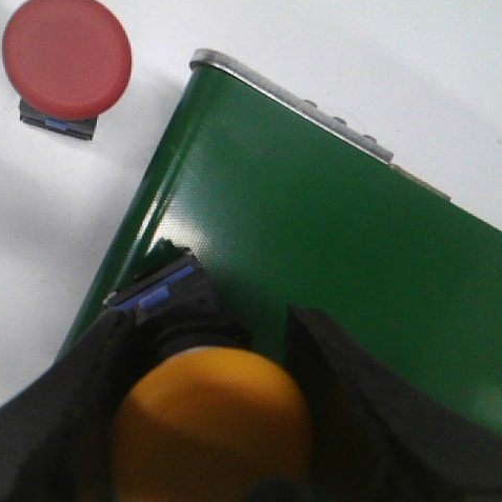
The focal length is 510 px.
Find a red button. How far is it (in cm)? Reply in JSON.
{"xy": [66, 49], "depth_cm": 15.8}
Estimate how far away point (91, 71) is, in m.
0.160
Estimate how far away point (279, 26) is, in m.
0.254
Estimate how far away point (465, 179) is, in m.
0.289
